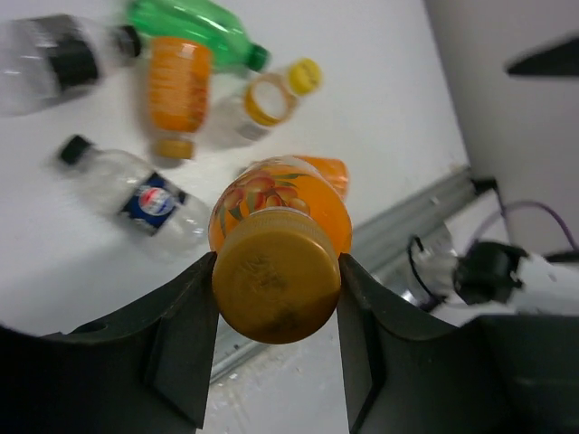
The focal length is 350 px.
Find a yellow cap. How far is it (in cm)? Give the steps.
Position in the image: (276, 271)
Opposite edges: (275, 210), (275, 343)
Apparent span = 343 - 210 = 133 px
Physical span ~ 4.5 cm
Distance = focal length * physical span / apparent span = 350 * 4.5 / 133 = 11.8 cm
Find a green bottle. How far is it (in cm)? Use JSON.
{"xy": [202, 22], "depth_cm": 37.6}
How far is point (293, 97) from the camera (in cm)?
35.5
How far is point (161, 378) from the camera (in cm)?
8.0
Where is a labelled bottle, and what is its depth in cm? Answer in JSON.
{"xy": [55, 56], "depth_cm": 28.7}
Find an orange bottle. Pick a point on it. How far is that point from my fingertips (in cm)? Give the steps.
Where the fingertips would meet: pixel (277, 260), depth ~ 14.9 cm
Orange bottle: pixel (179, 71), depth ~ 33.7 cm
Forward = object depth - fingertip depth = 33.7 - 14.9 = 18.8 cm
Right of the fingertips ~ -10.2 cm
Down from the fingertips ~ -16.1 cm
Total distance = sqrt(forward**2 + right**2 + down**2) = sqrt(18.8**2 + (-10.2)**2 + (-16.1)**2) = 26.8 cm
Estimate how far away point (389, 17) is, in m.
0.617
